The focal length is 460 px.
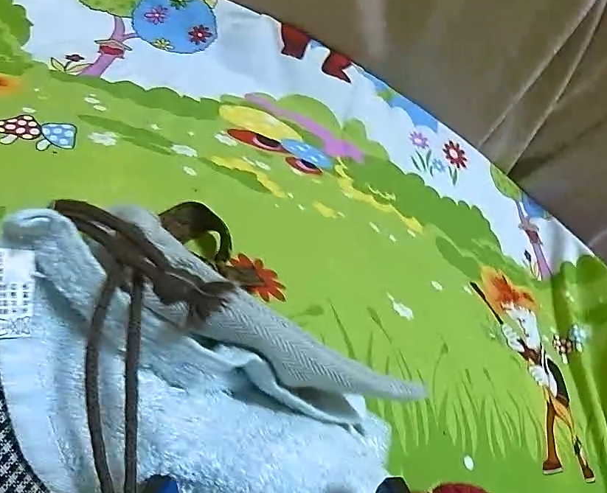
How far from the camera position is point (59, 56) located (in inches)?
14.41

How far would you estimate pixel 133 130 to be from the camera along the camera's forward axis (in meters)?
0.33

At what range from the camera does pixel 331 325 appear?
288 millimetres

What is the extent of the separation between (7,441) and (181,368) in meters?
0.06

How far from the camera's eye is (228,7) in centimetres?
48.1

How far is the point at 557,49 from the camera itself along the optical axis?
1.520 ft

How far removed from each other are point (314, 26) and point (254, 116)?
162mm

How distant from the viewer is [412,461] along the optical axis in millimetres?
245

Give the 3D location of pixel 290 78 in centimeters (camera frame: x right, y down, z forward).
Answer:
(-1.2, -20.4, 52.1)

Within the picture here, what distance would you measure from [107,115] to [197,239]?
149 mm

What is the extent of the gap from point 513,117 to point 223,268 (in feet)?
1.62

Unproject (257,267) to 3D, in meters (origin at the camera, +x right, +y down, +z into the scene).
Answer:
(-0.029, 0.013, 0.289)

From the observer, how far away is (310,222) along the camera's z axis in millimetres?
360

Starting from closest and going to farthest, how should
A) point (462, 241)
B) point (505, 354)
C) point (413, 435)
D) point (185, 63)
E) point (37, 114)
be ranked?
point (413, 435) → point (37, 114) → point (505, 354) → point (185, 63) → point (462, 241)

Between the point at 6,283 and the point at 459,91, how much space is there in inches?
22.72

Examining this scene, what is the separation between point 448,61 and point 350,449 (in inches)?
20.15

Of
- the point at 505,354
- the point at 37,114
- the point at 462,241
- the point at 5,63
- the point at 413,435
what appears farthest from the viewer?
the point at 462,241

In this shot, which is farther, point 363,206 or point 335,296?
point 363,206

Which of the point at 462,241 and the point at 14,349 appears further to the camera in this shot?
the point at 462,241

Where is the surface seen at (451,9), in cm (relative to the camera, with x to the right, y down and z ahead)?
(16.9, -28.6, 46.0)

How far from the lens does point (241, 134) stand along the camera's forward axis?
40.8 cm

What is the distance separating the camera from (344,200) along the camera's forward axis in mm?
415

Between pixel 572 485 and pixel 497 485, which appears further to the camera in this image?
pixel 572 485
